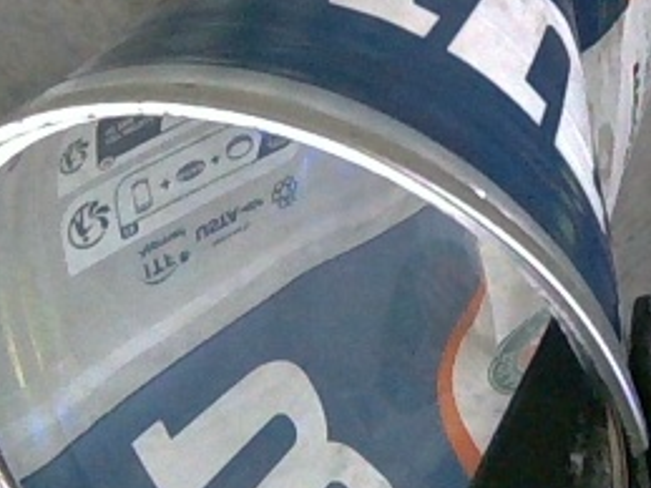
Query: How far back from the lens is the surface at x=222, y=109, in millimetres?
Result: 78 millimetres.
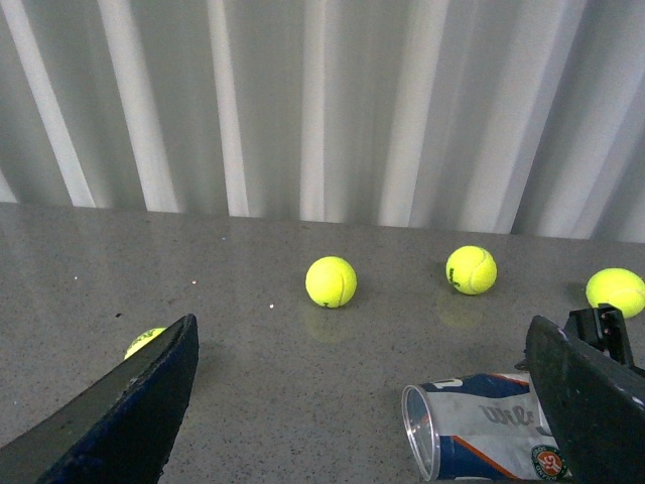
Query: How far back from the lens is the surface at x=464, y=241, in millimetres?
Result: 715 millimetres.
